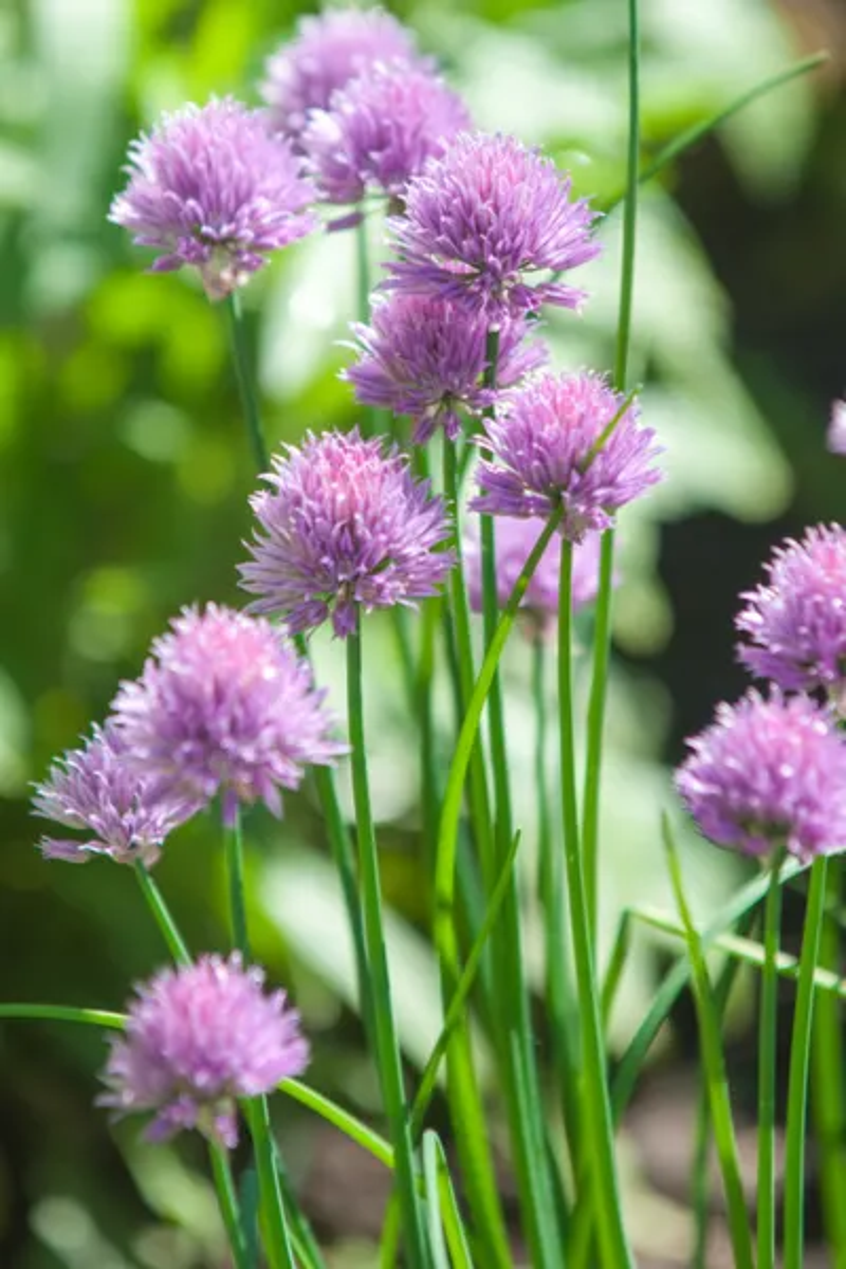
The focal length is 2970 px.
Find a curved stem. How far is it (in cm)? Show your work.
Pixel: (584, 948)
Opposite edges: (565, 542), (610, 1265)
Size in pixels = √((610 − 565)² + (1265 − 542)²) = 724 px
True size ≈ 11.7 cm
Distance from the camera = focal length × true size ÷ size in pixels = 2970 × 11.7 ÷ 724 = 48.0 cm
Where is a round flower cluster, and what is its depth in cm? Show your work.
Pixel: (343, 534)
Opposite edges: (244, 584), (428, 491)
Size in pixels = √((428 − 244)² + (584 − 491)²) = 206 px
True size ≈ 3.0 cm
Distance from the camera = focal length × true size ÷ size in pixels = 2970 × 3.0 ÷ 206 = 43.3 cm
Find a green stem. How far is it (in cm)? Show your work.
Pixel: (512, 946)
Opposite edges: (487, 337), (538, 1263)
Size in pixels = √((538 − 487)² + (1263 − 337)²) = 927 px
True size ≈ 16.5 cm
Distance from the camera = focal length × true size ÷ size in pixels = 2970 × 16.5 ÷ 927 = 52.9 cm
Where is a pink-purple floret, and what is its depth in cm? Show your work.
Pixel: (225, 711)
Opposite edges: (123, 684), (337, 756)
Size in pixels = √((337 − 123)² + (756 − 684)²) = 226 px
True size ≈ 3.0 cm
Distance from the camera = focal length × true size ÷ size in pixels = 2970 × 3.0 ÷ 226 = 39.4 cm
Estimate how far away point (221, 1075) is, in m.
0.39
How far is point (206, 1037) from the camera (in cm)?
39.4
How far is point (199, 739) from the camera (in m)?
0.40
